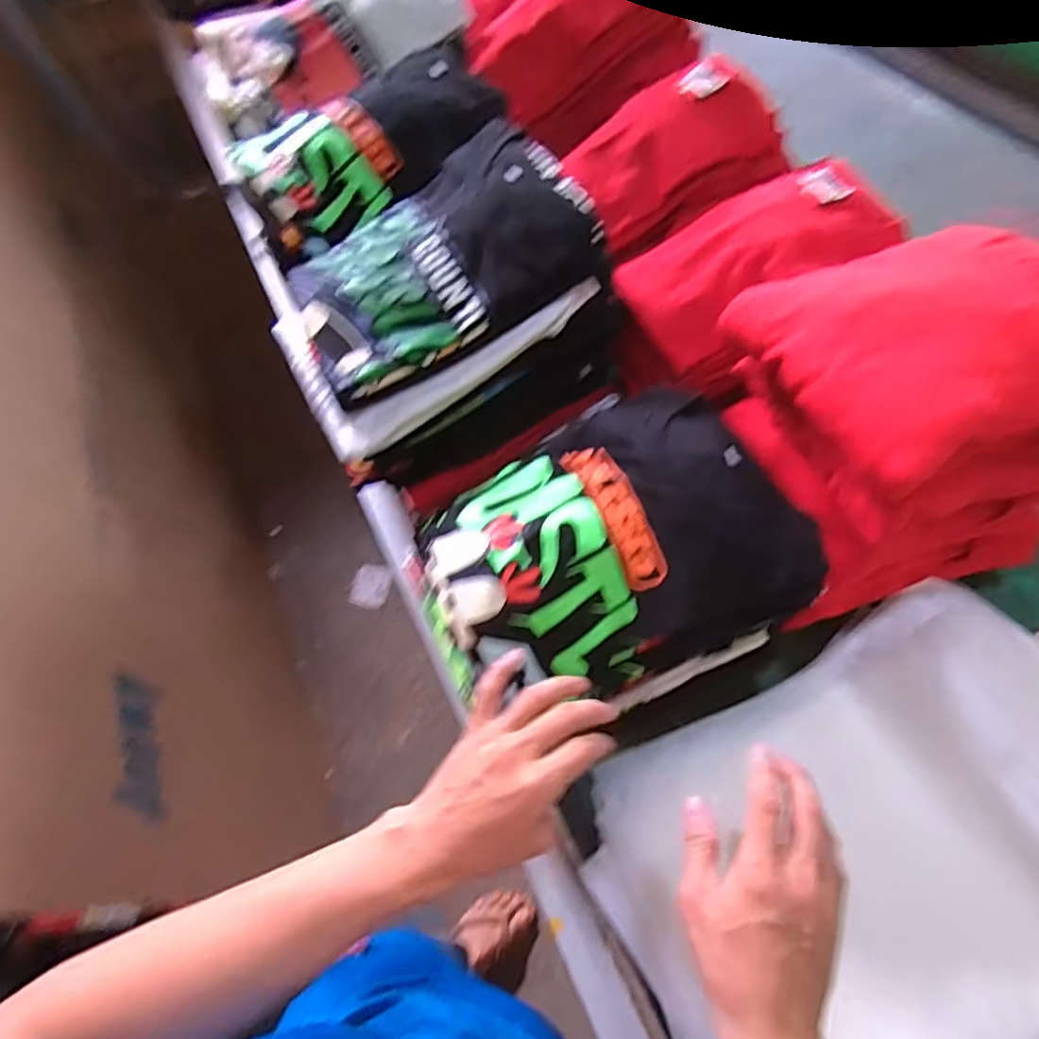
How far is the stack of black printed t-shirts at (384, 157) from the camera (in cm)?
70.5
